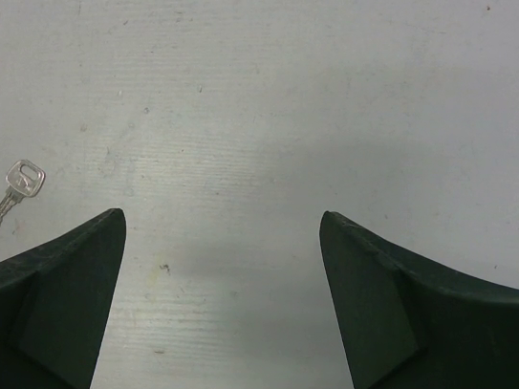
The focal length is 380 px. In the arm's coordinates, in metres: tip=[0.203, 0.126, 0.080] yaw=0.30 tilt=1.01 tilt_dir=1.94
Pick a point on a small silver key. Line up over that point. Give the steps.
Small silver key: pixel (24, 178)
Spot straight below the gripper: (237, 222)
Error right in the image ≈ -0.140 m
Error up in the image ≈ 0.028 m
Image right, in the arm's axes = (cos(yaw), sin(yaw)) = (cos(0.30), sin(0.30)) = (0.955, 0.296)
Image up, in the arm's axes = (-sin(yaw), cos(yaw)) = (-0.296, 0.955)
Move = error right · image right + error up · image up = -0.140 · (0.955, 0.296) + 0.028 · (-0.296, 0.955) = (-0.142, -0.015) m
New position = tip + move = (0.203, 0.126) + (-0.142, -0.015) = (0.061, 0.111) m
Distance to move = √((-0.142)² + (-0.015)²) = 0.143 m
Lined up to begin with (within 0.02 m)? 0.143 ≥ 0.02, so no
